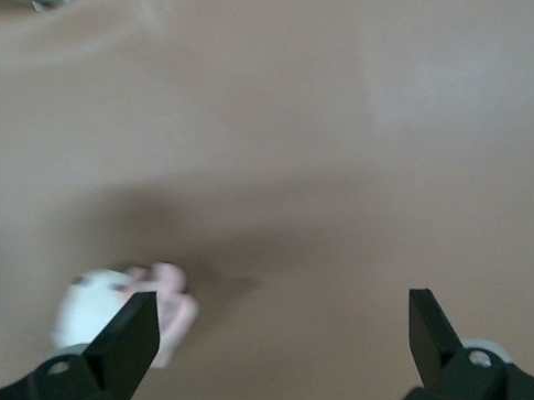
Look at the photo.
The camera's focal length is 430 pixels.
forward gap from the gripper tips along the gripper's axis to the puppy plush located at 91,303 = 32.2 cm
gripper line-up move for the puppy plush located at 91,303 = left 24.7 cm / down 17.0 cm
